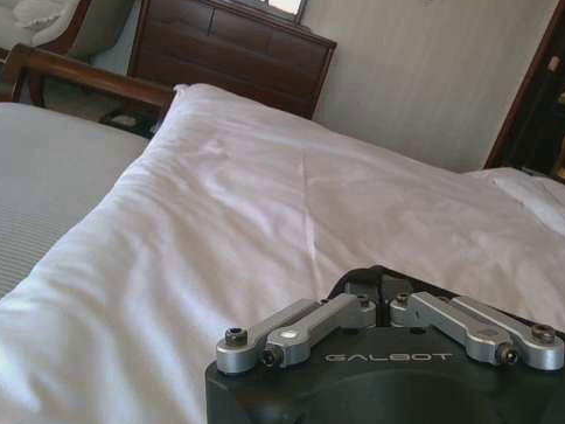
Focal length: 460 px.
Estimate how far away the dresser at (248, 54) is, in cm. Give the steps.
Real size ≈ 113.3 cm
Edges: (138, 26), (326, 74)
Size in the image = √((326 − 138)² + (74 − 26)²) = 194 px
Depth = focal length × real size / size in the image = 460 × 113.3 / 194 = 268.6 cm
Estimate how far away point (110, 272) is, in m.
0.467
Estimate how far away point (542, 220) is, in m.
1.401
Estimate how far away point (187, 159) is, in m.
0.857
